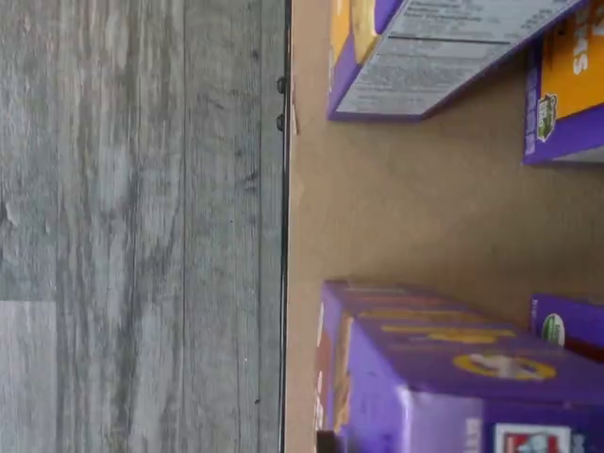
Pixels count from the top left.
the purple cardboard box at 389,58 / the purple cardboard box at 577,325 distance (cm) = 15.2
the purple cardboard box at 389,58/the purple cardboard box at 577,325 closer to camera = purple cardboard box at 389,58
